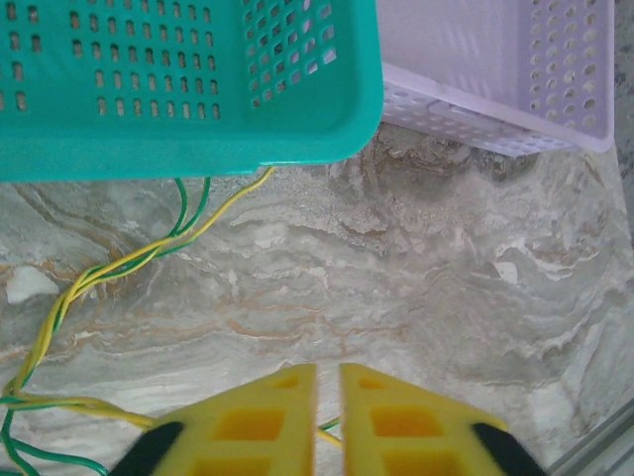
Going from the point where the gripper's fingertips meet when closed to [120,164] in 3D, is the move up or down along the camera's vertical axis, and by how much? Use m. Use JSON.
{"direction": "up", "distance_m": 0.059}

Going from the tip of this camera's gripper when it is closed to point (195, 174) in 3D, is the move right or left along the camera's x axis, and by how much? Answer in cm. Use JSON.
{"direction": "left", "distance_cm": 4.5}

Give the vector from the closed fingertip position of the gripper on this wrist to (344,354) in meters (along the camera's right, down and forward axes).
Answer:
(0.015, 0.048, 0.186)

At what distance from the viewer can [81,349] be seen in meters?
0.21

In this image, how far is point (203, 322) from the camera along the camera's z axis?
0.774ft

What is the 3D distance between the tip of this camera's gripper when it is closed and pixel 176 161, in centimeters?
8.9

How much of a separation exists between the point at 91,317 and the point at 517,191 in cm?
36.5

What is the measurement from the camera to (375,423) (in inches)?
2.76

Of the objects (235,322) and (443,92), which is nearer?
(443,92)

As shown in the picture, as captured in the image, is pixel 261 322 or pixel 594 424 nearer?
pixel 261 322

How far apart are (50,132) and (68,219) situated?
0.350 feet

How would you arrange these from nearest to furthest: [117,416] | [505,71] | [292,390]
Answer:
1. [292,390]
2. [117,416]
3. [505,71]

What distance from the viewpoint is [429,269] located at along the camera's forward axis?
31.9 centimetres

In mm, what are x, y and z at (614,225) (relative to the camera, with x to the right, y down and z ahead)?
(343, -15, 451)

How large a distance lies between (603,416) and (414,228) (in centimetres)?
33.2

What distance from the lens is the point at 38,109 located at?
0.20 metres

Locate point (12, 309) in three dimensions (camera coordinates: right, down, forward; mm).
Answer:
(-156, 36, 193)

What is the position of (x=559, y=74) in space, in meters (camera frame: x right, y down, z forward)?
(0.209, -0.144, 0.339)

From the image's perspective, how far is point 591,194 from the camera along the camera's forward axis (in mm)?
431

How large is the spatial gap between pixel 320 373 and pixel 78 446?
0.476 feet

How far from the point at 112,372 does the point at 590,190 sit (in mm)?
488

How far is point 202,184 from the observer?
23.9cm

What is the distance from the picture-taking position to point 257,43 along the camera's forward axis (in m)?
0.23

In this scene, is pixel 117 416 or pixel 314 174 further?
pixel 314 174

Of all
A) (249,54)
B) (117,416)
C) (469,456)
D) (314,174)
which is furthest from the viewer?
(314,174)

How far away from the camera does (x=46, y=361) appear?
199 mm

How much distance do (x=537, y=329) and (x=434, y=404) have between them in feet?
1.21
